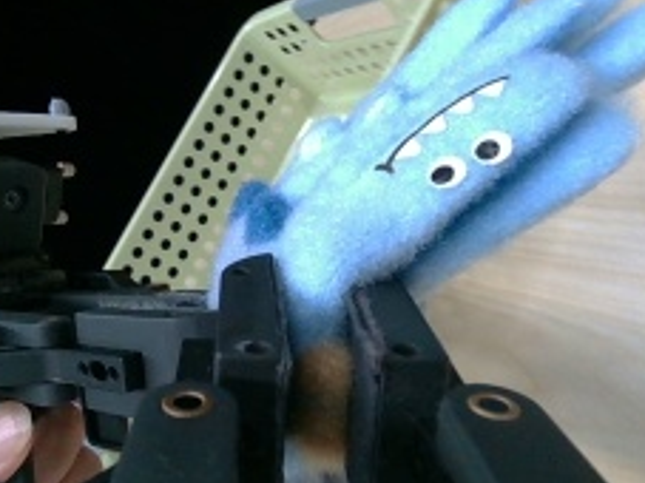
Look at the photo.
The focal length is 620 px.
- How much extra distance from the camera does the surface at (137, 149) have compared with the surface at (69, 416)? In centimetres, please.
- 77.3 cm
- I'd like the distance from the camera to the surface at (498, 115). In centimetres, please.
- 8.5 cm
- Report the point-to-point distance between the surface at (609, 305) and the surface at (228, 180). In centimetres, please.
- 28.4 cm
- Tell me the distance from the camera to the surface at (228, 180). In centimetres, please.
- 45.9 cm
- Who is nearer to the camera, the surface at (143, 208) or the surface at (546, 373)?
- the surface at (546, 373)
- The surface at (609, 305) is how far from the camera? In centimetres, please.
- 24.8 cm
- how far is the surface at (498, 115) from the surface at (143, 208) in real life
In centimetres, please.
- 37.4 cm
